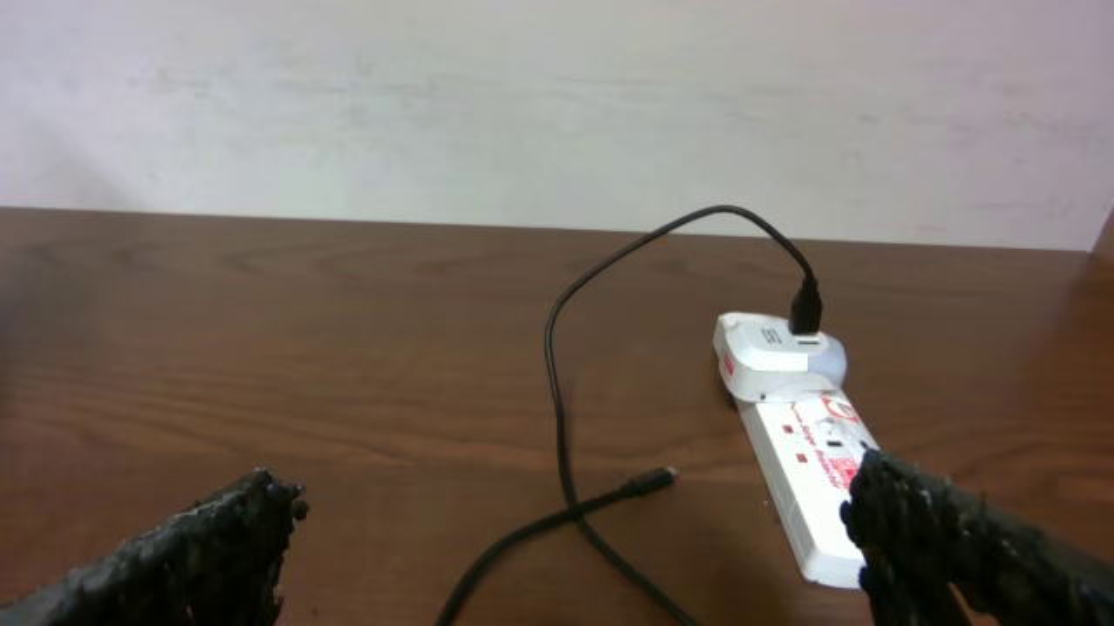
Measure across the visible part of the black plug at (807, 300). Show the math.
Real size ≈ 3.4 cm
Endpoints: (802, 334), (811, 277)
Apparent size = sqrt((811 - 802)^2 + (334 - 277)^2) = 58 px
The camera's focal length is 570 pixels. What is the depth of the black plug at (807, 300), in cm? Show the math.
Depth = focal length * real size / apparent size = 570 * 3.4 / 58 = 33.4 cm
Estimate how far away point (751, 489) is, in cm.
30.6
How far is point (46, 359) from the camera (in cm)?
39.4
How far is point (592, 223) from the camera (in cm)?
61.1
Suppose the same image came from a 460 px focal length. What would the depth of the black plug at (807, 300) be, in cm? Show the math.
Depth = focal length * real size / apparent size = 460 * 3.4 / 58 = 27.0 cm
